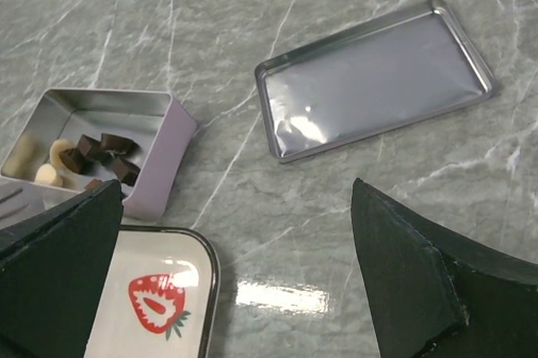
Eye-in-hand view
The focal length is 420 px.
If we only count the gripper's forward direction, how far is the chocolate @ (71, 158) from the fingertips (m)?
0.190
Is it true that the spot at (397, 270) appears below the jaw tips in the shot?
yes
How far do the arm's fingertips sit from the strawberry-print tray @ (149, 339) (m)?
0.248
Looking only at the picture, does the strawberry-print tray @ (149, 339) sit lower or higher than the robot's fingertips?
lower
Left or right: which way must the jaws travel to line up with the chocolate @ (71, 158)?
left
